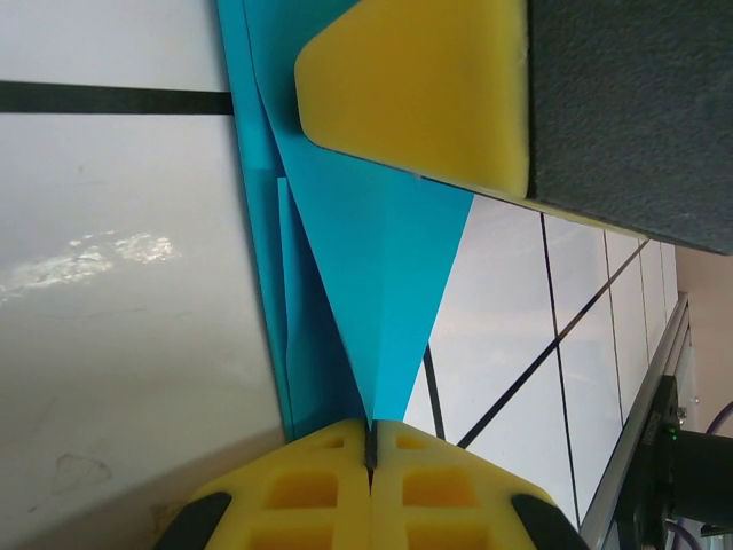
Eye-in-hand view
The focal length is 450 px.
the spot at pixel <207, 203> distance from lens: 3.0 inches
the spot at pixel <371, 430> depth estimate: 3.3 inches
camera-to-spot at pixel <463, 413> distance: 5.5 inches
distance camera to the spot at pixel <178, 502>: 2.8 inches
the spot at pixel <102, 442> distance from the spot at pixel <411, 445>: 1.9 inches
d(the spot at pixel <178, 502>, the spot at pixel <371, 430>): 1.4 inches
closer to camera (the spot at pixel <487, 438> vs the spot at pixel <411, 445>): the spot at pixel <411, 445>
